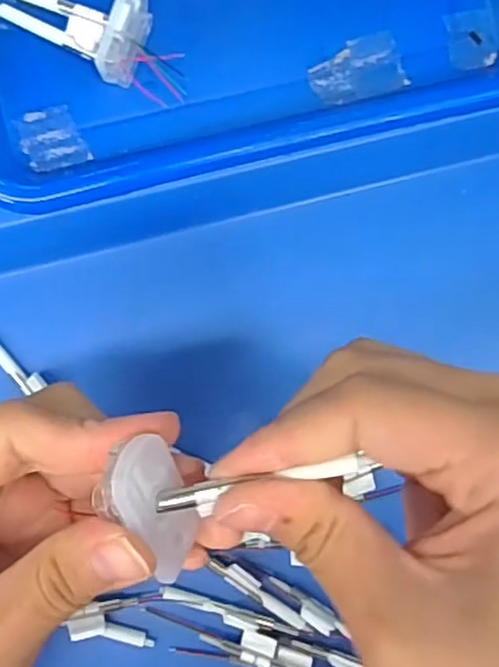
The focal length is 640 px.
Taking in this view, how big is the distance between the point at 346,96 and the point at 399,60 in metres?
0.028

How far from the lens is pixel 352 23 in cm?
27.9

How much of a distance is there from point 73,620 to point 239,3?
264 mm

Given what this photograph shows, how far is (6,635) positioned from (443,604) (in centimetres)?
9.6

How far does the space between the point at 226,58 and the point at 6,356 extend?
0.156 m

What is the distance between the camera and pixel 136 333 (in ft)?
0.915

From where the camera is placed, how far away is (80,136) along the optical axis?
26.5 centimetres

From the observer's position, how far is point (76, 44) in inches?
9.88

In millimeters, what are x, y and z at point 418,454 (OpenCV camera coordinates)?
(35, 25, 134)

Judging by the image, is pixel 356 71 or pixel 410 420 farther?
pixel 356 71

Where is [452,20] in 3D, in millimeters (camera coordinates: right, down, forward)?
(87, -136, 287)

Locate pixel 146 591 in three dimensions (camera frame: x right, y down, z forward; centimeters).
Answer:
(-4.4, 10.8, 26.5)

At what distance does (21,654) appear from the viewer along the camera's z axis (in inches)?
5.56

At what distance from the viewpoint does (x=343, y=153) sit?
0.294 m

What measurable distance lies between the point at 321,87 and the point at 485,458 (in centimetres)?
19.9

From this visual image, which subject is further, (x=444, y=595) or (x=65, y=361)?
(x=65, y=361)

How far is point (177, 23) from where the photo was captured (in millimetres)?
273

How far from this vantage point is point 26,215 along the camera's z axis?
24.5cm

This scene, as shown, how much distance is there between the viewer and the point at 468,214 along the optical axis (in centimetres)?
29.7

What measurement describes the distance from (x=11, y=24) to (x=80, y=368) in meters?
0.143
